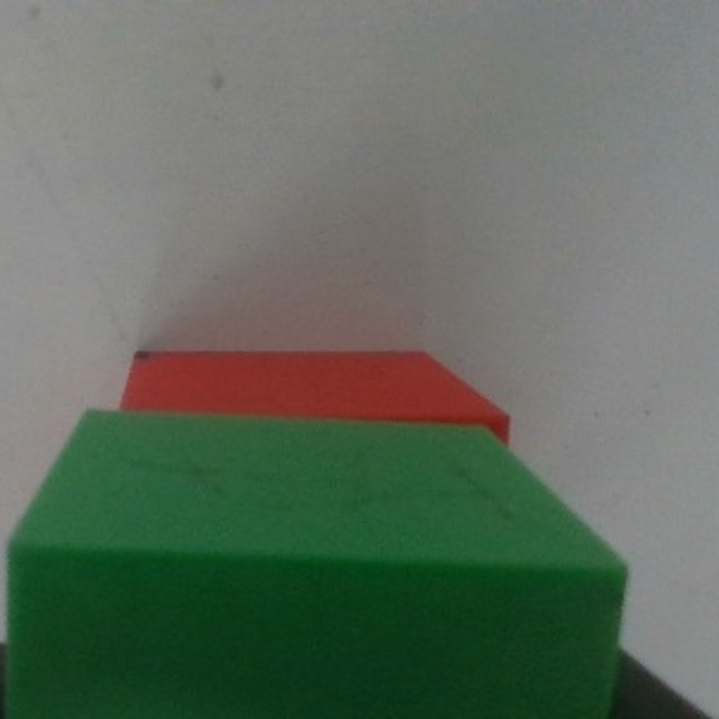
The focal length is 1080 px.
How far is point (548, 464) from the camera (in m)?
0.18
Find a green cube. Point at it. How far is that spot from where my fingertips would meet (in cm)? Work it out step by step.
Where the fingertips would meet: pixel (296, 695), depth ≈ 11.9 cm
Green cube: pixel (316, 595), depth ≈ 9.4 cm
Ahead = object depth - fingertip depth = 9.4 - 11.9 = -2.5 cm
Right of the fingertips ≈ 0.1 cm
Down from the fingertips ≈ -1.5 cm
Distance = sqrt(ahead^2 + right^2 + down^2) = sqrt((-2.5)^2 + 0.1^2 + (-1.5)^2) = 2.9 cm
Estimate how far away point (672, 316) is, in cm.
18.1
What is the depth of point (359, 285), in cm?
17.8
